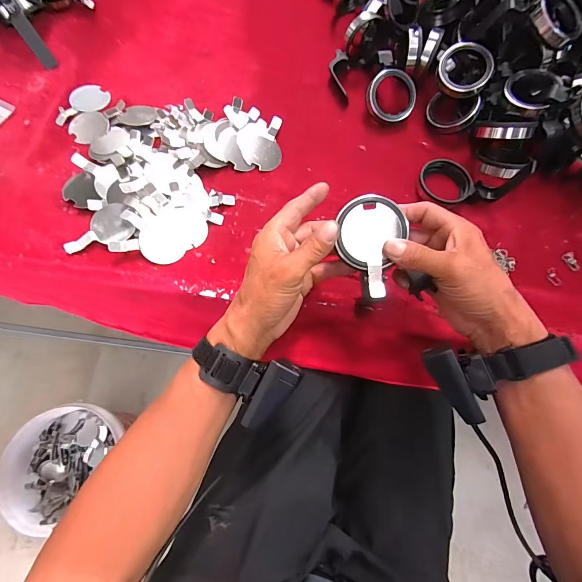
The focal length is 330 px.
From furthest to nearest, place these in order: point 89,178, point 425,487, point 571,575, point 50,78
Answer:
point 50,78 → point 89,178 → point 425,487 → point 571,575

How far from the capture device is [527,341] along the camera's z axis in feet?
0.88

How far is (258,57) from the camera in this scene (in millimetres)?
540

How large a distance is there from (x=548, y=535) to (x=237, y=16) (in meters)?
0.79

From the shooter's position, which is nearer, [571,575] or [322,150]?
[571,575]

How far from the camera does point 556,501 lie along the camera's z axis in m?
0.25

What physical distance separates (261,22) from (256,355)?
0.58 m

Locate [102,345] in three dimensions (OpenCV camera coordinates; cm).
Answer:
(-58.7, 17.0, 103.5)

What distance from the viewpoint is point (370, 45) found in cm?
54.4

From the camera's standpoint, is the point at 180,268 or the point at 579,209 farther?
the point at 579,209

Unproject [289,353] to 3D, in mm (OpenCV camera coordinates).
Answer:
(-2, 75, 396)

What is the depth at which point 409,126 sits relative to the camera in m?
0.50

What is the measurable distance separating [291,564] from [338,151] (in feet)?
1.67

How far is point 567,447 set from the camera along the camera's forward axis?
249mm

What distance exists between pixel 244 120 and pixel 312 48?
208mm

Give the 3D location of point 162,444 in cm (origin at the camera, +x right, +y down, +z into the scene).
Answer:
(-10.7, 12.9, 27.7)

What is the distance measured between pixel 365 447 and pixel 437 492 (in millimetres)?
89

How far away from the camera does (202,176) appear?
440 millimetres

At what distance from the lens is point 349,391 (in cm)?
40.7

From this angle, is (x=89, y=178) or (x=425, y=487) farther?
(x=89, y=178)

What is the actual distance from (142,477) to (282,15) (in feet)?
2.34

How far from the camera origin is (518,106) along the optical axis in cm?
44.3

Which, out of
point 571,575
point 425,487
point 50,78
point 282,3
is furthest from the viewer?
point 282,3
